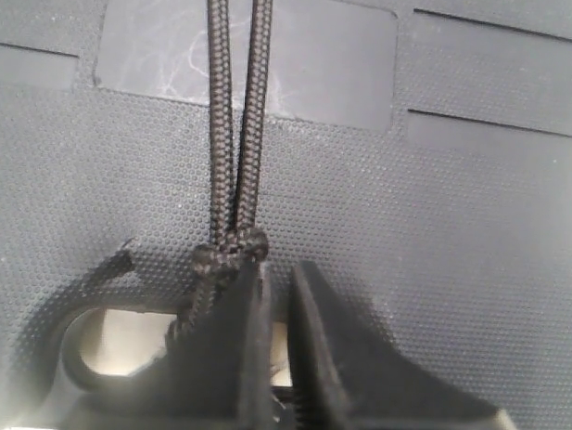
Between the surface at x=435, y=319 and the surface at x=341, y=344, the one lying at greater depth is the surface at x=435, y=319.
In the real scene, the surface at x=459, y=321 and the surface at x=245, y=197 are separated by 0.076 m, point to point.
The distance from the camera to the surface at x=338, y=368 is 0.069 m.
